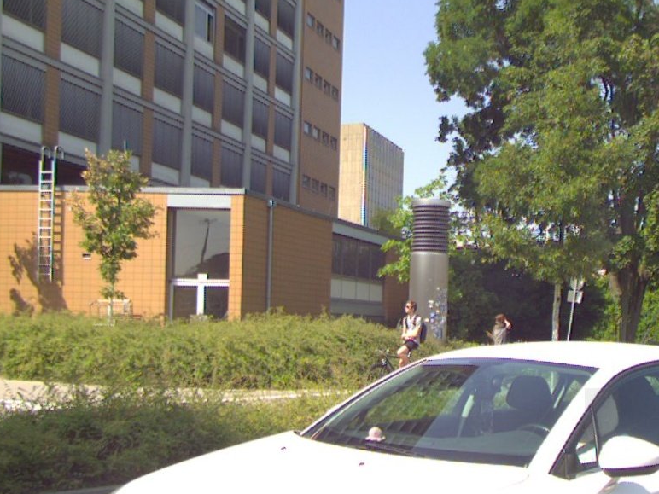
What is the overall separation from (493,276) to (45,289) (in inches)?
987

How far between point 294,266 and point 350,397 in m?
23.9

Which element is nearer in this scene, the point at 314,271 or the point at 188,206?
the point at 188,206

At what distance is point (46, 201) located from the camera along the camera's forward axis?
2723 cm

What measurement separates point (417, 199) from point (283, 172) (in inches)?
1450

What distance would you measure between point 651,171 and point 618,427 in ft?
102

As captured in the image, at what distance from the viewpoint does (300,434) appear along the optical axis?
13.9 feet

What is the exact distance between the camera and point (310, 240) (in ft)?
96.5

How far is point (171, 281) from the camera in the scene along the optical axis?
26218 millimetres

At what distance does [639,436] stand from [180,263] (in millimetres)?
23866

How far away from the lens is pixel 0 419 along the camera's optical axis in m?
7.75

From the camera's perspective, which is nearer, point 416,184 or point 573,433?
point 573,433

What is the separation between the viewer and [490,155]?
43.7ft

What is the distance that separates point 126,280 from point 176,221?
7.61ft

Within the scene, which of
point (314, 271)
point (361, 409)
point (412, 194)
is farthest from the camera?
point (314, 271)

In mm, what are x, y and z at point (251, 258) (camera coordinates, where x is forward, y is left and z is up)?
(25802, 2358, -374)

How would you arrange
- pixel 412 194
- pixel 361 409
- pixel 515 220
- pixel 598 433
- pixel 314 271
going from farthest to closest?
pixel 314 271, pixel 412 194, pixel 515 220, pixel 361 409, pixel 598 433

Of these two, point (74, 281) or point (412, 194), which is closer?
point (412, 194)

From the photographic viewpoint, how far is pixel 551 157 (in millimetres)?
13469

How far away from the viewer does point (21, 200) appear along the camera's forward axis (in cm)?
2752

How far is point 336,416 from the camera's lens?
444cm

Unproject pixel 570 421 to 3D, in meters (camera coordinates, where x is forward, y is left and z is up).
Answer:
(3.39, -0.99, -0.68)

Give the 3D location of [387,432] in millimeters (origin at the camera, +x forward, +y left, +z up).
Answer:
(3923, -271, -837)
